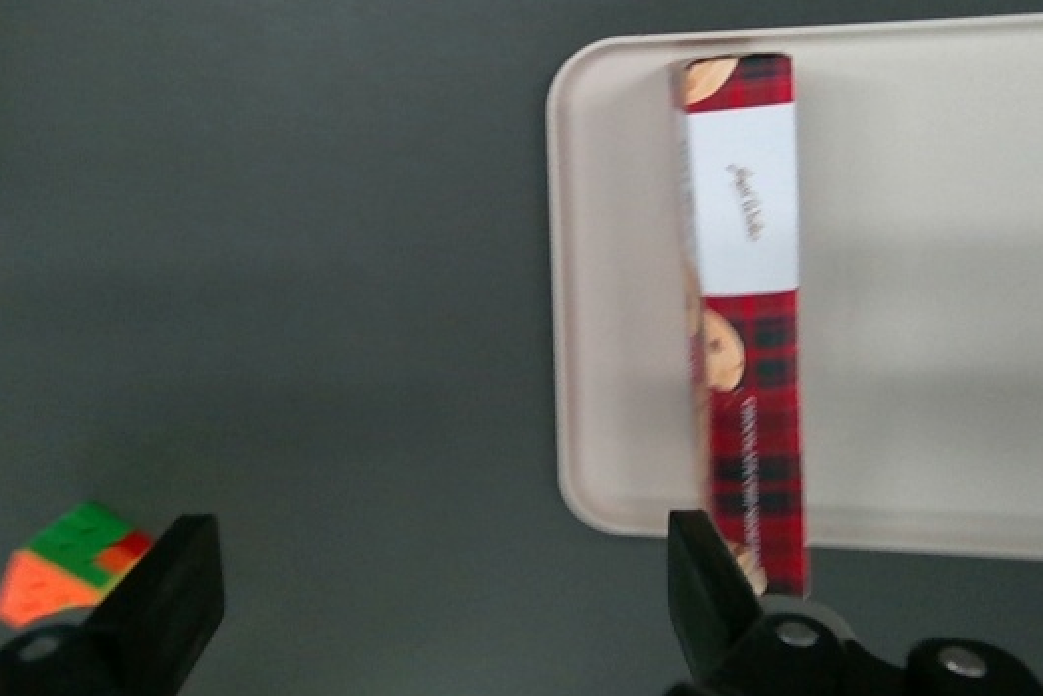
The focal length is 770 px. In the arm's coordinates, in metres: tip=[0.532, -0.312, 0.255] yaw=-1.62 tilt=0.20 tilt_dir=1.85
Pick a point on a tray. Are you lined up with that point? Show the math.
Tray: at (962, 139)
Going straight down, the gripper lands at: (559, 262)
Error right in the image ≈ 0.186 m
Error up in the image ≈ 0.063 m
Image right, in the arm's axes = (cos(yaw), sin(yaw)) = (cos(-1.62), sin(-1.62)) = (-0.049, -0.999)
Image up, in the arm's axes = (-sin(yaw), cos(yaw)) = (0.999, -0.049)
Move = error right × image right + error up × image up = 0.186 × (-0.049, -0.999) + 0.063 × (0.999, -0.049) = (0.054, -0.189) m
Goal = tip + move = (0.532, -0.312) + (0.054, -0.189) = (0.586, -0.501) m
Distance to move = √(0.054² + (-0.189)²) = 0.197 m
Lined up (within 0.02 m)? 0.197 ≥ 0.02, so no
